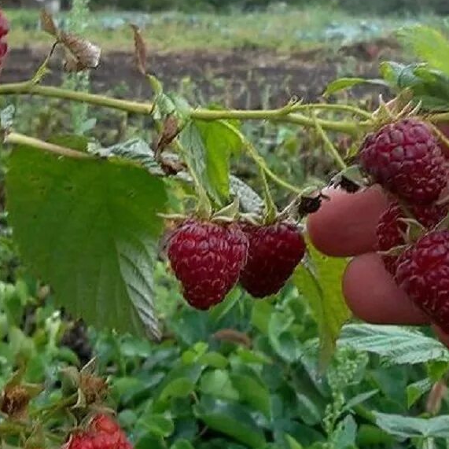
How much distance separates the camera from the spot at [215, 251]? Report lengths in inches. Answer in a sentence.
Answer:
The z-distance from the camera to the spot at [215, 251] is 12.3 inches.
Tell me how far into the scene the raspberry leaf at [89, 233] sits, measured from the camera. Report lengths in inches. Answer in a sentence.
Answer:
In camera coordinates, the raspberry leaf at [89, 233] has a depth of 13.8 inches.
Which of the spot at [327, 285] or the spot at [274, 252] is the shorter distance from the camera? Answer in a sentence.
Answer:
Of the spot at [327, 285] and the spot at [274, 252], the lower depth value goes to the spot at [274, 252].
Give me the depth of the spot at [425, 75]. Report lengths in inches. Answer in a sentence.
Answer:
In this image, the depth of the spot at [425, 75] is roughly 13.2 inches.
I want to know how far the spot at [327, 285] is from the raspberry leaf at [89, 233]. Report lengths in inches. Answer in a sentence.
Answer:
The straight-line distance between the spot at [327, 285] and the raspberry leaf at [89, 233] is 2.6 inches.
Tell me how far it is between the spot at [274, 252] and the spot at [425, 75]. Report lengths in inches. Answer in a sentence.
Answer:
A straight line from the spot at [274, 252] to the spot at [425, 75] would be 2.0 inches long.
